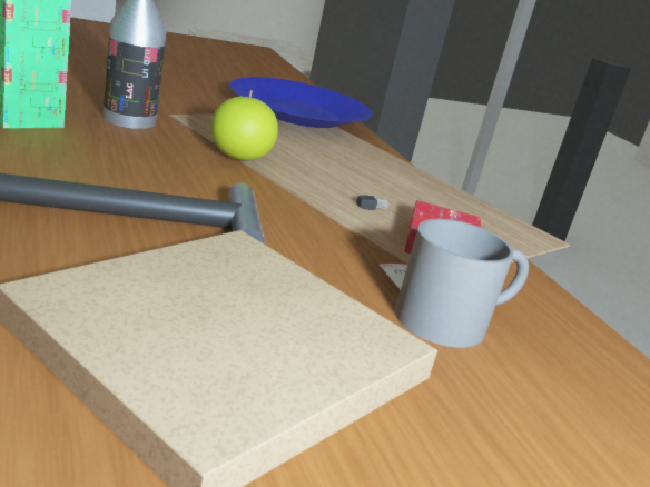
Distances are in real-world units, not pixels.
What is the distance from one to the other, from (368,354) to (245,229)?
195 mm

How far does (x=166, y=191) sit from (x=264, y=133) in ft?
0.495

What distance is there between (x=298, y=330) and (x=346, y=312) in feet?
0.167

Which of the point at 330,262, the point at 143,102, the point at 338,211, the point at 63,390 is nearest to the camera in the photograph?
the point at 63,390

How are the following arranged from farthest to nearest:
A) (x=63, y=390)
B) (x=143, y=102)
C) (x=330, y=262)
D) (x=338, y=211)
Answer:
1. (x=143, y=102)
2. (x=338, y=211)
3. (x=330, y=262)
4. (x=63, y=390)

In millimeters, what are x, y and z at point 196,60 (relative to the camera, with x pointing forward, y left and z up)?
(1317, 235, 334)

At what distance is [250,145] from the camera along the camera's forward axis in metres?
0.826

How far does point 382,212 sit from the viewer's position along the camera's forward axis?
2.627 feet

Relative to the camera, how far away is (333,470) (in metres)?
0.412

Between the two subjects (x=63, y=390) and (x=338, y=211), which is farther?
(x=338, y=211)

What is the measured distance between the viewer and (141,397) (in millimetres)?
396

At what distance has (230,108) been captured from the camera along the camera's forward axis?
82.3cm

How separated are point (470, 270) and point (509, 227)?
1.072 ft

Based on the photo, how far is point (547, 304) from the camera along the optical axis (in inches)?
26.76

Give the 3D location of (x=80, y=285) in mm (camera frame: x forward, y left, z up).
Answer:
(488, 166, -28)

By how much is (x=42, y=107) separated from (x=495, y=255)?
0.535 metres

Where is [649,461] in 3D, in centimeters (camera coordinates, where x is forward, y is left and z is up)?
(48.3, -22.1, -14.9)

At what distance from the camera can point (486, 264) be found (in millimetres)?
540

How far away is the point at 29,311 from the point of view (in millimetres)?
448

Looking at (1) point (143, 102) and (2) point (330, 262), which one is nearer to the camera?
(2) point (330, 262)

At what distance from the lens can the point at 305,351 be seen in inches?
18.55

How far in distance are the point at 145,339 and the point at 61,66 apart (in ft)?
1.573
